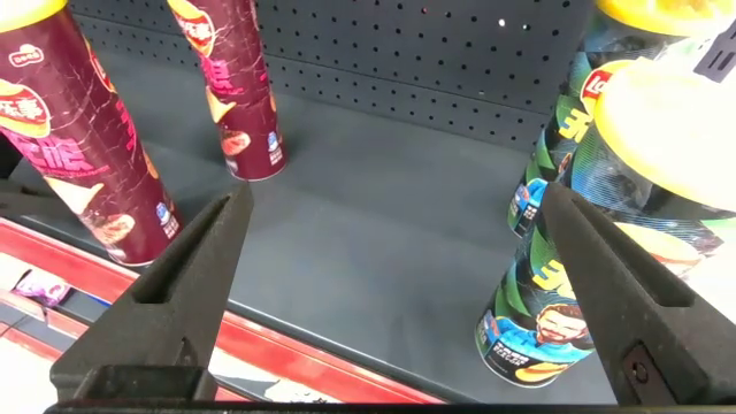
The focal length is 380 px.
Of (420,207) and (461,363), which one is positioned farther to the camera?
(420,207)

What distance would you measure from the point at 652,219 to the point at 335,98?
416 millimetres

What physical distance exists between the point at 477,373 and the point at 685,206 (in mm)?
199

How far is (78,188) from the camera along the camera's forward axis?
0.241m

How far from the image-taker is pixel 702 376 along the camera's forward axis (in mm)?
63

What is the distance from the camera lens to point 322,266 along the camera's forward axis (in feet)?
1.073

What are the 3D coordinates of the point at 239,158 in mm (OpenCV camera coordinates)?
(-123, -49, 371)

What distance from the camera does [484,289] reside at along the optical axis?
1.038ft

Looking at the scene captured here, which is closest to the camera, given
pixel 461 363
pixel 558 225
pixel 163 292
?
pixel 163 292

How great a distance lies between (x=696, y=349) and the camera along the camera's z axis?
6.6 cm

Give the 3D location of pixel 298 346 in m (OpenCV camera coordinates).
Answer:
(-0.049, 0.102, 0.279)

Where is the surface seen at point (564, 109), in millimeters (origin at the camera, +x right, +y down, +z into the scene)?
(138, -68, 261)

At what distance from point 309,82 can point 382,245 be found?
256mm

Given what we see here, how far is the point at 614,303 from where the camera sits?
0.086 m

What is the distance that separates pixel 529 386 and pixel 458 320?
0.065 metres

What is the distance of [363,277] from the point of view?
1.049ft

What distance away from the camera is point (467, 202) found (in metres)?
0.384

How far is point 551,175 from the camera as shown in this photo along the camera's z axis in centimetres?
29.1

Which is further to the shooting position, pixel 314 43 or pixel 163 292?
pixel 314 43

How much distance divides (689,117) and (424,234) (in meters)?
0.244

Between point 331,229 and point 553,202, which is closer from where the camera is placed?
point 553,202

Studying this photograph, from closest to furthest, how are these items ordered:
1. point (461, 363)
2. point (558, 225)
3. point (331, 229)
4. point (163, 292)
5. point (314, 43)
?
point (163, 292) → point (558, 225) → point (461, 363) → point (331, 229) → point (314, 43)

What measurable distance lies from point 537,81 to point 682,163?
0.308 m
